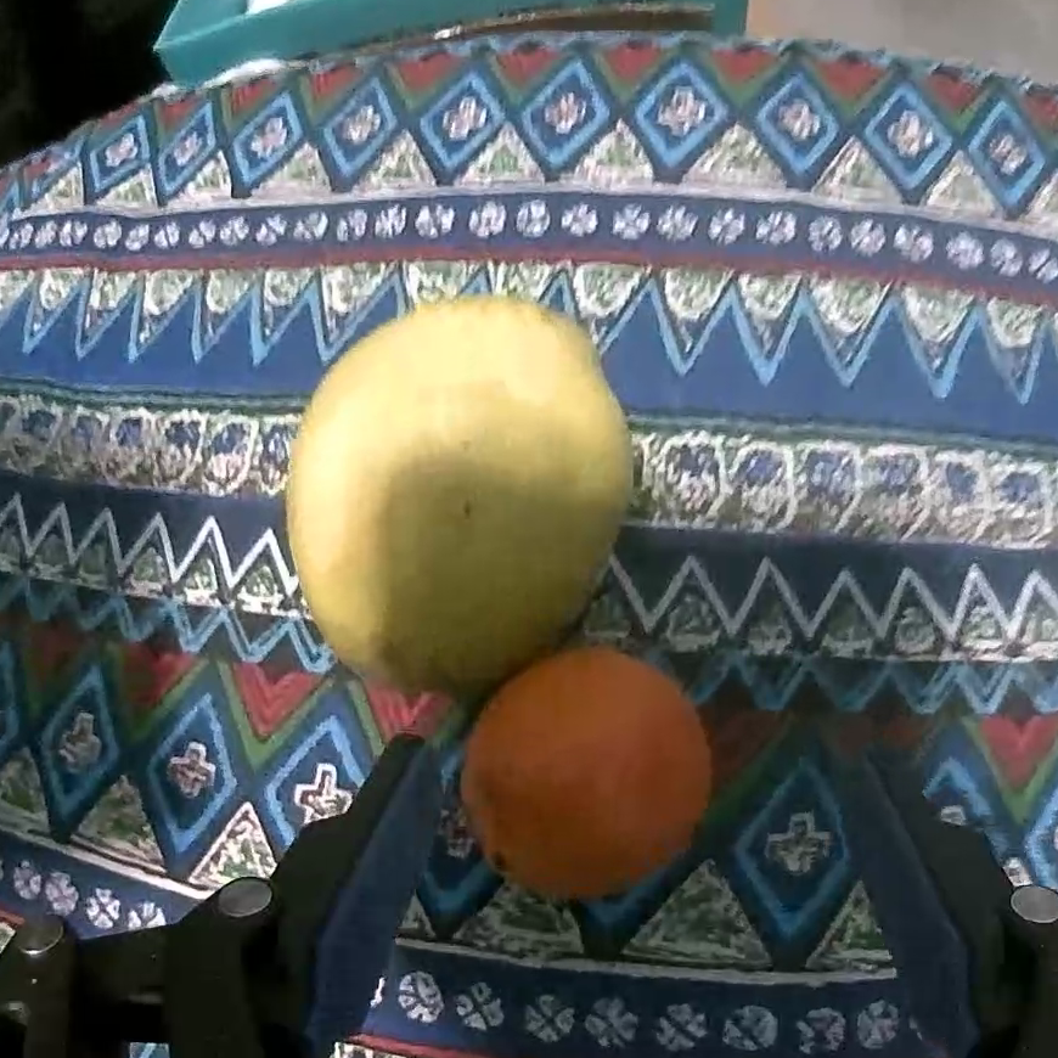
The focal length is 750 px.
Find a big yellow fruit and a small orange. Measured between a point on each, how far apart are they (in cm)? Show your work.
Big yellow fruit: pixel (456, 505), depth: about 12.2 cm
Small orange: pixel (584, 784), depth: about 12.1 cm
Difference across the image: about 5.1 cm
Depth difference = 12.2 - 12.1 = 0.1 cm
Straight-line distance = sqrt(difference across the image^2 + depth difference^2) = sqrt(5.1^2 + 0.1^2) = 5.1 cm
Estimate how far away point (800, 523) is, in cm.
18.0
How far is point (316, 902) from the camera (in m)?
0.07
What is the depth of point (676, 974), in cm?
14.2
